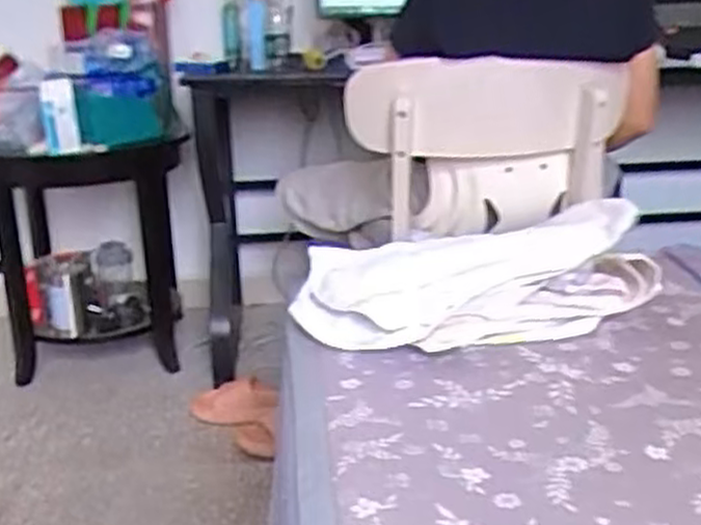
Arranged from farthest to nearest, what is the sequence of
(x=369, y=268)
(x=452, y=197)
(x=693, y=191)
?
(x=693, y=191), (x=452, y=197), (x=369, y=268)

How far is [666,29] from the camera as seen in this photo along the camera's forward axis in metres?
1.84

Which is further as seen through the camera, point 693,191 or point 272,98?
point 693,191

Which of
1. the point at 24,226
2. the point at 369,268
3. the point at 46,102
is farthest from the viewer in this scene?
the point at 24,226

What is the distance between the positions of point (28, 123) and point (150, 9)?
440 millimetres

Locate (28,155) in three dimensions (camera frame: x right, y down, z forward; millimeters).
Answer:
(-726, -242, 1867)

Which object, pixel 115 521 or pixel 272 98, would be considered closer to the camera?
pixel 115 521

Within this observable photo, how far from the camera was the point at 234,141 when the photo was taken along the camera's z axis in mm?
2308

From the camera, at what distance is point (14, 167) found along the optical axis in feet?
6.24

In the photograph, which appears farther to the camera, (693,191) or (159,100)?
(693,191)

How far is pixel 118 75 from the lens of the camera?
6.138 feet

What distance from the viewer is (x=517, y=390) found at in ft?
2.88

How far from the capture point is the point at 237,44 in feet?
6.75

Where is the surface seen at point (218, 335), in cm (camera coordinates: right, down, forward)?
(-32.7, 18.2, 205.7)

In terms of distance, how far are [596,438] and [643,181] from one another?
1.83 m

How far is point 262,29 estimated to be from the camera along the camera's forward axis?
180.7 cm

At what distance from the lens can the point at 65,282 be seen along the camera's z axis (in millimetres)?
1942

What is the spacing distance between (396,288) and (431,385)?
0.474 feet

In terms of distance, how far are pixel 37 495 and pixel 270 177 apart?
1070 millimetres

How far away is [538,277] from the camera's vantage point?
100.9 centimetres

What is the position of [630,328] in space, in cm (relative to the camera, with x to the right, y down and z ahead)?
(34.8, 8.2, 103.1)

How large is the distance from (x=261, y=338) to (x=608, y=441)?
5.465ft

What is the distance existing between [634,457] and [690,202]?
6.368ft
